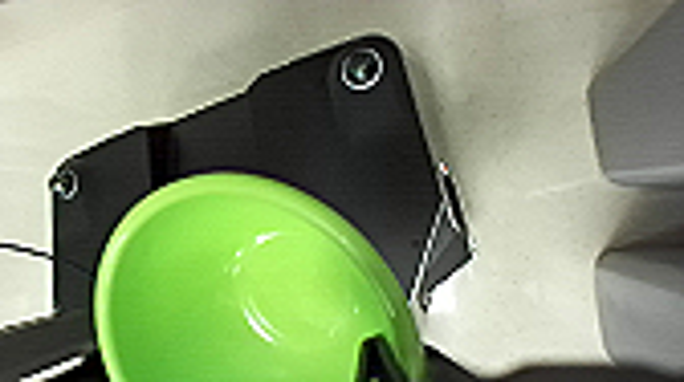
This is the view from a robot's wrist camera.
[request] I want to know how far the spot at pixel (59,270) is from the camera. Measure in inches. Number only.
[reply] 23.9
[request] Depth of the spot at pixel (307,107) from the viewer? Measure in inches. Number only.
[reply] 19.5
[request] Find the distance between the spot at pixel (458,298) and the camera. Measure in inches. Number only.
[reply] 27.8
[request] What's the distance from my viewpoint to the spot at pixel (168,278)? Measure in inches. Number only.
[reply] 6.1
[request] How much distance separates the camera from the spot at pixel (225,42)? Measure in inches. Number only.
[reply] 34.3
[request] How much distance separates the camera from the spot at pixel (116,237)? Measure in inches. Number only.
[reply] 5.5
[request] Tell me if the spot at pixel (620,249) is nearer to the camera than 18 in. Answer yes or no.
[reply] No.
